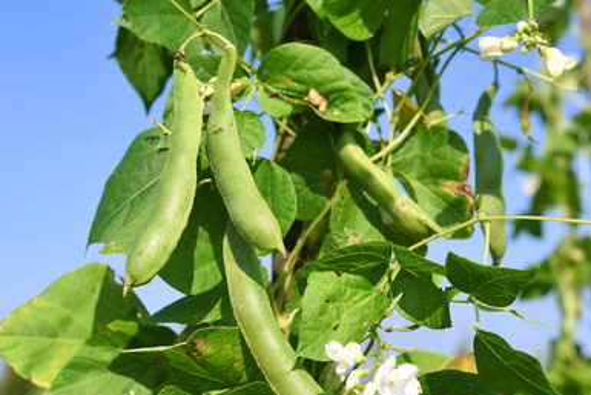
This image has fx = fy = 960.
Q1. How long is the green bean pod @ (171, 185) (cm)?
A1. 10.8

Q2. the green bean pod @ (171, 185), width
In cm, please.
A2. 1.8

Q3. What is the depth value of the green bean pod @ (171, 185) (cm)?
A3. 47.9

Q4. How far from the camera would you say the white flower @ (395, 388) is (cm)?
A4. 47.0

